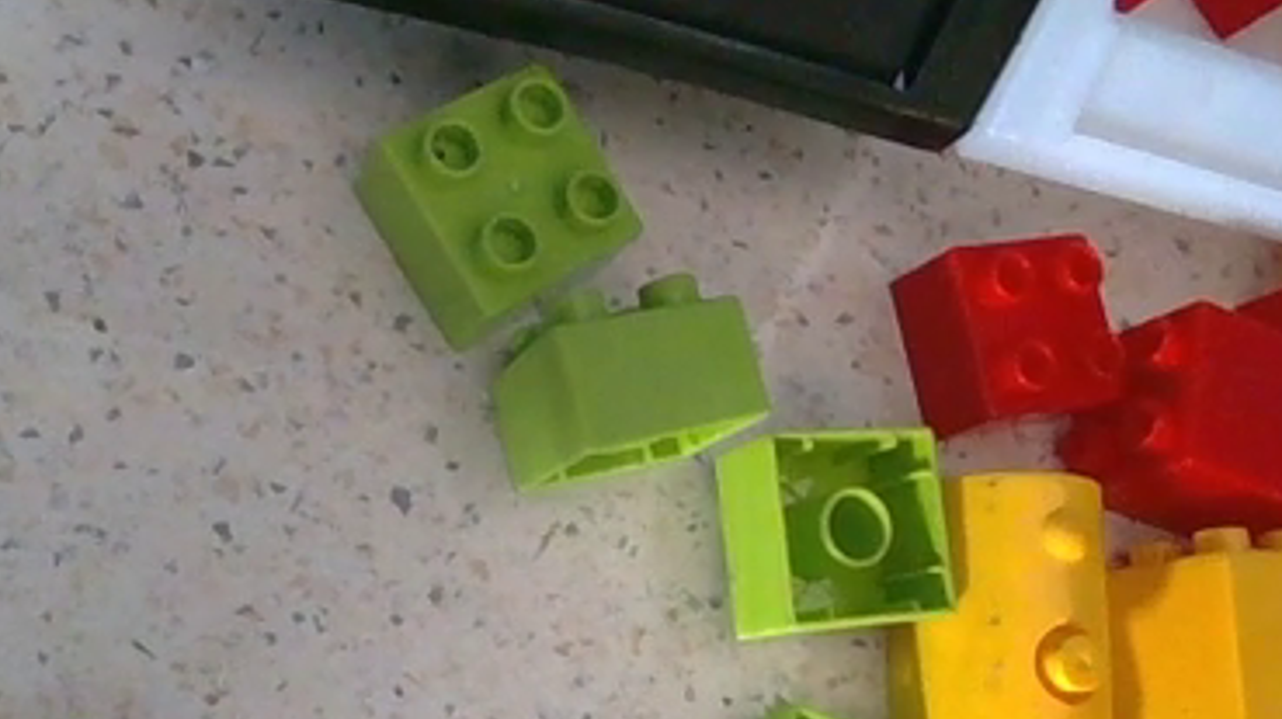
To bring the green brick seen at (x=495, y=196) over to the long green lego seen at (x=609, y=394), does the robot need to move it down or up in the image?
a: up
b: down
b
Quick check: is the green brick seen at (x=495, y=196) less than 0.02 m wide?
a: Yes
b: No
b
